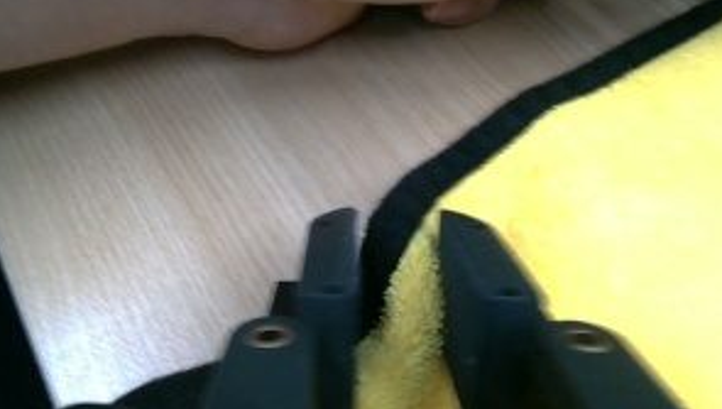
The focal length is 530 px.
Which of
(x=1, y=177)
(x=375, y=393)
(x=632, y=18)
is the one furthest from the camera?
(x=632, y=18)

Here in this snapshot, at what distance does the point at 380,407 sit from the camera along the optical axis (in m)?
0.080

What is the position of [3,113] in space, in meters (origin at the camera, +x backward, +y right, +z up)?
(-0.137, -0.093, 0.023)

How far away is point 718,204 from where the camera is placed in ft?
0.379

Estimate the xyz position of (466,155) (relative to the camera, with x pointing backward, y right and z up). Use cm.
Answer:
(-11.6, 2.3, 1.0)

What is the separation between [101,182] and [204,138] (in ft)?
0.089

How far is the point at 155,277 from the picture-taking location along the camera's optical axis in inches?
4.61

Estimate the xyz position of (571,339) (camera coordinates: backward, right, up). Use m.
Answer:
(-0.068, 0.027, -0.017)

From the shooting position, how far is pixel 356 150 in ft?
0.454

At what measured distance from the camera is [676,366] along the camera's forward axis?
9.2 cm

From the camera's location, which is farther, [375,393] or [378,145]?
[378,145]

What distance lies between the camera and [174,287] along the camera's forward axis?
0.116m

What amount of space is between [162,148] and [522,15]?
0.115m

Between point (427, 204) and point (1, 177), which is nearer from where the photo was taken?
point (427, 204)

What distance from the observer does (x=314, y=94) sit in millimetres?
147

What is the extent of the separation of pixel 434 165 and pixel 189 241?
58 mm

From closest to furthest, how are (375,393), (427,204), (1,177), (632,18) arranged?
1. (375,393)
2. (427,204)
3. (1,177)
4. (632,18)

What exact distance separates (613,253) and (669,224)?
1.6 cm

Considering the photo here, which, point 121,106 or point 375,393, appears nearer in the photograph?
point 375,393

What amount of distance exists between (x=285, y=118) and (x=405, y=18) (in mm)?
53

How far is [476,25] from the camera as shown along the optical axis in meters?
0.165

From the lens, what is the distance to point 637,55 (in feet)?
0.498

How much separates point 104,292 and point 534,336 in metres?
0.091
